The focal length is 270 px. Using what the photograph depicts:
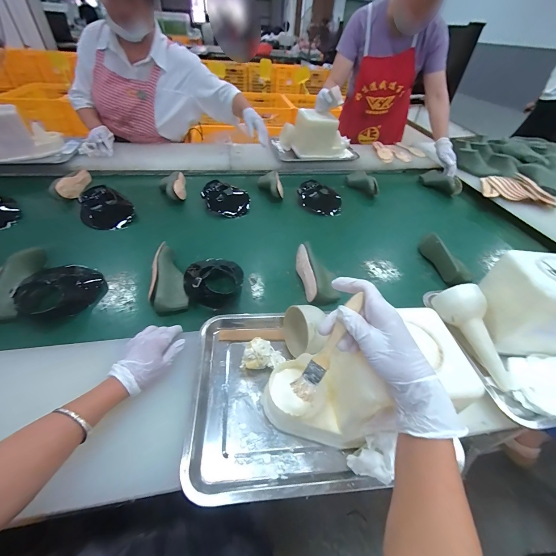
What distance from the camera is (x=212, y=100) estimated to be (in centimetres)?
116.1

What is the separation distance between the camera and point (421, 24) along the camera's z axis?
1.053m

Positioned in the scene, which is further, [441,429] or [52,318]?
[52,318]

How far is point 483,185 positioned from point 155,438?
134.1 cm

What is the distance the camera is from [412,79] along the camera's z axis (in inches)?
47.51

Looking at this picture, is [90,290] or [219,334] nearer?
[219,334]

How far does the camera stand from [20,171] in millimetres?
1050

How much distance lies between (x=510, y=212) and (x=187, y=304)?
116.1 cm

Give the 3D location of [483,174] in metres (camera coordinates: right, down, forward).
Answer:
(0.875, -0.442, 1.130)

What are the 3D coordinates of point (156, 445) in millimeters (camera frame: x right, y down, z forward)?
(-173, 239, 379)

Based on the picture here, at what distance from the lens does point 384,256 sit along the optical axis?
88.0 centimetres

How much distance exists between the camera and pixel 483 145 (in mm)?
1197

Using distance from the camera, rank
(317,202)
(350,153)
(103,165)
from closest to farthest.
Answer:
(317,202)
(103,165)
(350,153)

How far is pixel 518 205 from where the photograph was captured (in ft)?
3.196

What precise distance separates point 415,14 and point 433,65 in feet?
0.693

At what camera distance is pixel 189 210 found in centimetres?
94.6

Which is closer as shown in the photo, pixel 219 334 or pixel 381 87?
pixel 219 334

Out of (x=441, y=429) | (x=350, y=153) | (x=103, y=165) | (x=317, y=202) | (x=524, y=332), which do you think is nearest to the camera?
(x=441, y=429)

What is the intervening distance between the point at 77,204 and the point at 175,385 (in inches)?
30.50

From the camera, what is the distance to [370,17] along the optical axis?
1076mm

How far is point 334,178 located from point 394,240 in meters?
0.490

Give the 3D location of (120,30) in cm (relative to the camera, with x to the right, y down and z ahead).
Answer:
(-60.3, -95.2, 102.1)

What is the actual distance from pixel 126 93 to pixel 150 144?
20.8 centimetres
